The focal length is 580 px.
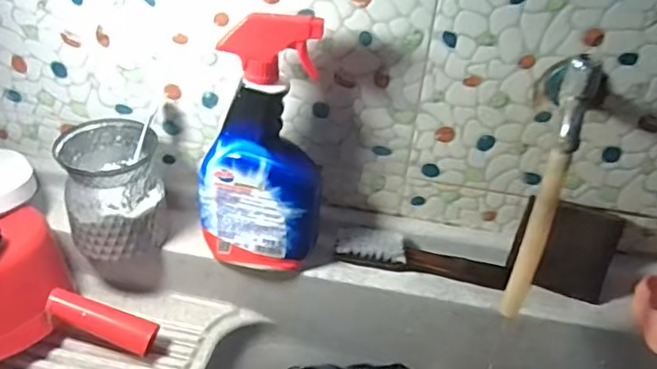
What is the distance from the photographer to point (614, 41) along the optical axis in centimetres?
51.8

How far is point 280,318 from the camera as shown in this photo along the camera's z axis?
0.685 m

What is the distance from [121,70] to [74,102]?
82mm

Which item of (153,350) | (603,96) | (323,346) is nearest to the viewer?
(603,96)

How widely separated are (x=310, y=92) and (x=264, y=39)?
0.351 ft

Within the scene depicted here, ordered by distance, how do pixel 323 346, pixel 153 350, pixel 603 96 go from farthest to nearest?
1. pixel 323 346
2. pixel 153 350
3. pixel 603 96

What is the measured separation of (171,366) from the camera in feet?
1.997

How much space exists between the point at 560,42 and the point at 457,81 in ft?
0.320

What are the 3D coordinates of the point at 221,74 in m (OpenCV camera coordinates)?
(-0.112, -0.116, 0.611)

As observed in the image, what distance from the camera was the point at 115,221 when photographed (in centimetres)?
60.0

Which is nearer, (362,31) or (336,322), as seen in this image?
(362,31)

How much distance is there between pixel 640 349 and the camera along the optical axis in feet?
1.987

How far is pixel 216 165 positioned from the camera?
0.578 metres

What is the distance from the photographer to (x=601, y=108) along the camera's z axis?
0.560 m

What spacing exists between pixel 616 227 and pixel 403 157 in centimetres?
23.3

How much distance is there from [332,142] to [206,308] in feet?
0.794

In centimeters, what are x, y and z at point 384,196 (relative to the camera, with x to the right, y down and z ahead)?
(6.5, 1.3, 67.0)

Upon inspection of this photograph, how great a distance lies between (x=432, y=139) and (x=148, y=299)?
1.239 ft

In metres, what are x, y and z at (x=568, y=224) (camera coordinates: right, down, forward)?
(0.258, 0.043, 0.627)

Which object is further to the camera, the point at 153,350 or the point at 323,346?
the point at 323,346

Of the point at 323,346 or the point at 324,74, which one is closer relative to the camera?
the point at 324,74

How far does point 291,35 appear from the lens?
509 mm

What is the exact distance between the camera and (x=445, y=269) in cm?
64.0
